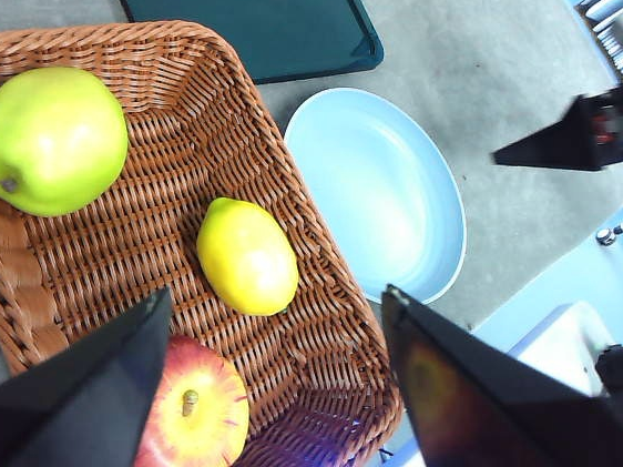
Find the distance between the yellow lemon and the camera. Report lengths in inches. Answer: 11.6in
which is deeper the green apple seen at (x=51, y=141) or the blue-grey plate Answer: the blue-grey plate
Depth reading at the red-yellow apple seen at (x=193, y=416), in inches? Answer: 9.1in
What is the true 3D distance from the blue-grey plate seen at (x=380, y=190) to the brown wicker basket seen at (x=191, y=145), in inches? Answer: 7.5in
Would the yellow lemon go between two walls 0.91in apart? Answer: nope
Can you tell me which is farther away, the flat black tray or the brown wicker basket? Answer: the flat black tray
